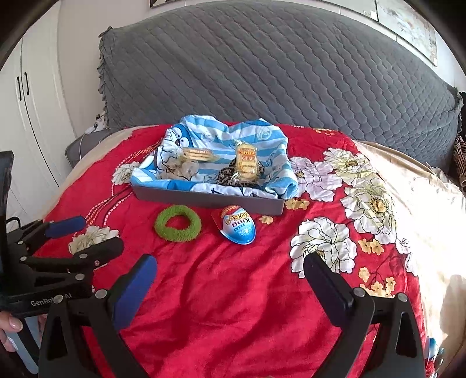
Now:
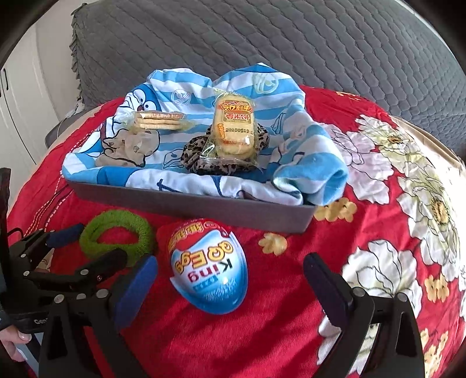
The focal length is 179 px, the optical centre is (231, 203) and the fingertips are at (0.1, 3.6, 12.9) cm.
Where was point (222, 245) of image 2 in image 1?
[245, 213]
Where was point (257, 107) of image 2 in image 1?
[259, 148]
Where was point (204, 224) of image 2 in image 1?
[237, 206]
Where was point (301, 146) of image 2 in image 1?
[278, 174]
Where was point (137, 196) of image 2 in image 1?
[198, 197]
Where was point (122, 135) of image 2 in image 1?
[172, 161]
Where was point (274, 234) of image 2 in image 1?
[267, 216]
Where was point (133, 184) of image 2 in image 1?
[195, 190]
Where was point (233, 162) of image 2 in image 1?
[246, 181]
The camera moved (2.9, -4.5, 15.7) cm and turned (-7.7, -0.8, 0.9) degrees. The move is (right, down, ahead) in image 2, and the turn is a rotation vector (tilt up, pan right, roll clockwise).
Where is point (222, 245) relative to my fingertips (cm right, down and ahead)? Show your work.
Match in image 1: (245, 213)
Lens distortion: small
With the camera's turn undone = (245, 213) rotated by (7.7, 0.8, -0.9) degrees = (248, 189)
Disparity in y = 189 - 245 = -56 px
Pixels from centre = 189 - 203 = -14 px
Depth = (focal length * move down - pixels from centre * move ahead) / disparity = (179 * (-4.5) - (-14) * 15.7) / (-56) = (-805.5 - (-219.8)) / (-56) = -585.7 / (-56) = 10.5 cm
Right of the camera ~ -0.6 cm
Down from the camera ~ 2.6 cm
Offset = (right, down, depth) - fingertips = (-0.6, 2.6, 10.5) - (0.1, 3.6, 12.9) = (-0.7, -1.0, -2.4) cm
Between the fingers? maybe
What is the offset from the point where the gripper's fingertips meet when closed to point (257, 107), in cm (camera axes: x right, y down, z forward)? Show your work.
Match in image 1: (259, 148)
Lens distortion: too large to triangulate
Depth ~ 24.7 cm
Right of the camera ~ 4.1 cm
Down from the camera ~ -14.9 cm
Offset = (right, down, depth) - fingertips = (4.1, -14.9, 24.7) - (0.1, 3.6, 12.9) = (4.0, -18.5, 11.8) cm
Between the fingers? no
